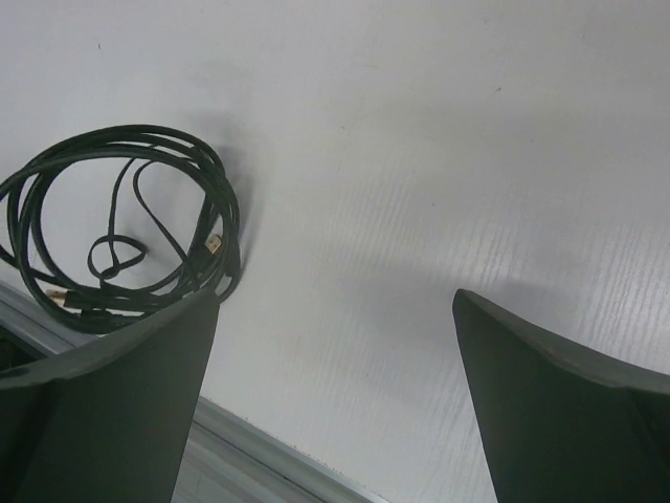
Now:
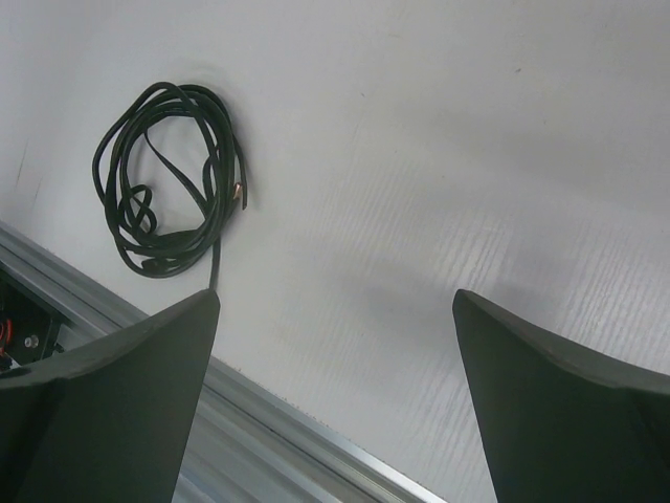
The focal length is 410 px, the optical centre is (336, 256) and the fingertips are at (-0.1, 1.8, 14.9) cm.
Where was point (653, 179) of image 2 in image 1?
[658, 169]
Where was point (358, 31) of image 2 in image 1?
[333, 64]
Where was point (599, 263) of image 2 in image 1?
[614, 257]
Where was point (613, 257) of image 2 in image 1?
[628, 250]
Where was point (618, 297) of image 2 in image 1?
[637, 293]
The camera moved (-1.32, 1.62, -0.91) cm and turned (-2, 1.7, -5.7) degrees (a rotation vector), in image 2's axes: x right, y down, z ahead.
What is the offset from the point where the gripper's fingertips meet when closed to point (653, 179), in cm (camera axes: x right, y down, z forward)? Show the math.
Same point in image 1: (658, 169)
Lens distortion: small
With the camera's turn undone = (658, 169) rotated by (2, -1.7, 5.7) degrees = (648, 188)
Parallax in y = 188 - 179 = 9 px, too small to triangulate
Estimated depth ≈ 21.1 cm
Right of the camera ≈ 16.6 cm
Down from the camera ≈ -4.0 cm
Offset = (right, down, depth) - fingertips = (16.6, -4.0, 21.1) - (-0.1, 1.8, 14.9) = (16.7, -5.8, 6.2) cm
Would the fingertips close on that exact spot? no
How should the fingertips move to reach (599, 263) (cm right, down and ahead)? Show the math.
Same point in image 1: (614, 257)
Lens distortion: small
With the camera's turn undone = (614, 257) rotated by (2, -1.7, 5.7) degrees = (596, 269)
Parallax in y = 269 - 263 = 6 px, too small to triangulate
Estimated depth ≈ 21.9 cm
Right of the camera ≈ 14.2 cm
Down from the camera ≈ 0.4 cm
Offset = (right, down, depth) - fingertips = (14.2, 0.4, 21.9) - (-0.1, 1.8, 14.9) = (14.3, -1.4, 7.0) cm
Would the fingertips close on that exact spot? no
